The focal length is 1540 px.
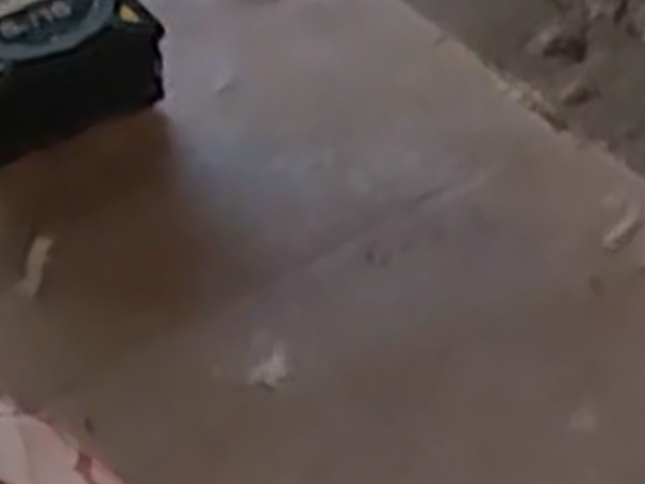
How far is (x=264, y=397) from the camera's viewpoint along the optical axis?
15.80 inches

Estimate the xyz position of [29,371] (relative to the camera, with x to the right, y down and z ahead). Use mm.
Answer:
(-77, 34, 401)

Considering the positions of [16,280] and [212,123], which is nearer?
[16,280]

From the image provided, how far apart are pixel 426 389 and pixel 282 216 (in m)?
0.08

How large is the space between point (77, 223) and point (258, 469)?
0.10 metres

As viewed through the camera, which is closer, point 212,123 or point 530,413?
point 530,413

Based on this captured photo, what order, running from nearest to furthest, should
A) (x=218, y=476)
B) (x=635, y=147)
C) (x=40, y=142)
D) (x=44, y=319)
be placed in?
(x=218, y=476) < (x=44, y=319) < (x=40, y=142) < (x=635, y=147)

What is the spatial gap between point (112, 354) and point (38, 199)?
60mm

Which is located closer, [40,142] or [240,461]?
[240,461]

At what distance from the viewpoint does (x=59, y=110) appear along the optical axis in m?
0.46

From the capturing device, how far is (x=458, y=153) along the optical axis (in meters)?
0.47

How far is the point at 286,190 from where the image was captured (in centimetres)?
46.4

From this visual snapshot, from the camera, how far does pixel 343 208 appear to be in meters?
0.46

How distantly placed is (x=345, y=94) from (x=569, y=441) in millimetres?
150

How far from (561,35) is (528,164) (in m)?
1.39

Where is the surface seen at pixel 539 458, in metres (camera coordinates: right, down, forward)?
(0.054, 0.054, 0.387)

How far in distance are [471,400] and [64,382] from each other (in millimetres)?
106

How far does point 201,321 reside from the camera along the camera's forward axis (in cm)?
42.1

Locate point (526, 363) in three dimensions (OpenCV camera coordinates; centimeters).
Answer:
(5.4, 3.2, 41.2)

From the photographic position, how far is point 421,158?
469 mm

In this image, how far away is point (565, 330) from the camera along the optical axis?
421 mm

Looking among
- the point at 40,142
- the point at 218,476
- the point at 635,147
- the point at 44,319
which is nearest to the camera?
the point at 218,476

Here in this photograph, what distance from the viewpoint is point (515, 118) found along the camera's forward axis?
1.600 ft
